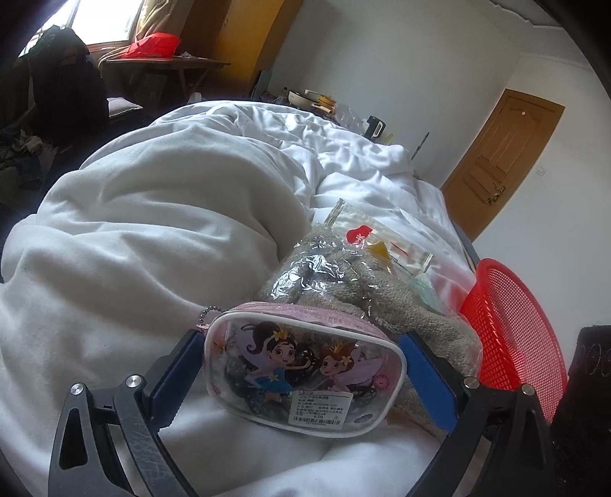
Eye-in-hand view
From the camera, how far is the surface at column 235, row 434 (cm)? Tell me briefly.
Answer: The depth is 9.6cm.
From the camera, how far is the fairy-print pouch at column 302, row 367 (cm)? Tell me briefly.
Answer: The depth is 9.9cm.
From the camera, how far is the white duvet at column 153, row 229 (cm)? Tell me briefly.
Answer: The depth is 13.4cm.
